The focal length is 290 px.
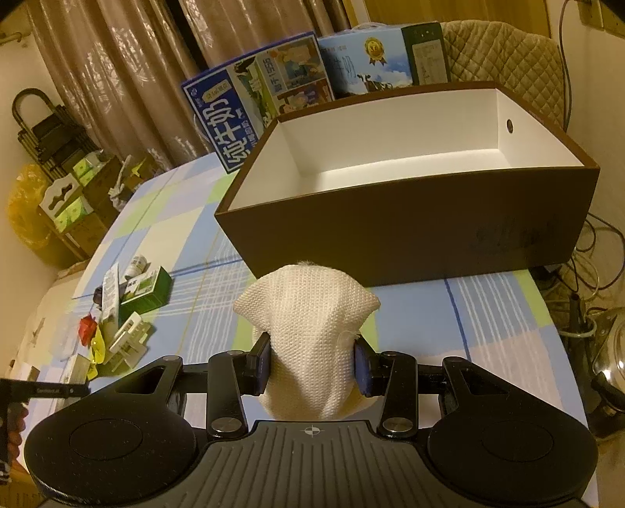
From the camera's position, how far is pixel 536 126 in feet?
0.739

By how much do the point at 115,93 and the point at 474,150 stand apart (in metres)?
1.947

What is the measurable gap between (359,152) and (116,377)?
483mm

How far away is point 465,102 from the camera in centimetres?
32.8

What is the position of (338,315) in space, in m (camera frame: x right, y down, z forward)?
(0.012, 0.019, 0.124)

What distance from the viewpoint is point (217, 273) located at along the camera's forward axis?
0.387 meters

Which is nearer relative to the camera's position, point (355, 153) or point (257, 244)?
point (257, 244)

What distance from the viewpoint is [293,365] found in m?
0.121

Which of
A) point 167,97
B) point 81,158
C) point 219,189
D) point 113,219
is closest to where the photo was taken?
point 219,189

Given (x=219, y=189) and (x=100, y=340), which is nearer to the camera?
(x=100, y=340)

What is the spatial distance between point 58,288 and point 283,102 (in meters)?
1.633

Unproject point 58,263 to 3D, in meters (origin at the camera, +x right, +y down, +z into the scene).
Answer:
(-1.577, -0.049, 1.334)

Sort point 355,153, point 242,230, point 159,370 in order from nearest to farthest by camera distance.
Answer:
point 159,370 < point 242,230 < point 355,153

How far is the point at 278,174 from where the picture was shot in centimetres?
38.7

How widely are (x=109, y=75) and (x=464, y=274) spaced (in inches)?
80.23

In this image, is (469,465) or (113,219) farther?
(113,219)

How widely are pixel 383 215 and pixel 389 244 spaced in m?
0.033

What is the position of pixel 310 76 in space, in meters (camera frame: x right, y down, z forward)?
(0.000, -0.392, 0.496)

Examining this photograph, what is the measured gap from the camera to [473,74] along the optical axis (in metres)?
0.477

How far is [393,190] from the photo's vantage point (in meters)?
0.200

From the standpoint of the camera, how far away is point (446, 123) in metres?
0.361

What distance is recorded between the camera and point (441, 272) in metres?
0.260

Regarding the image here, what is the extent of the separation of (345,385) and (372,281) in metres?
0.173
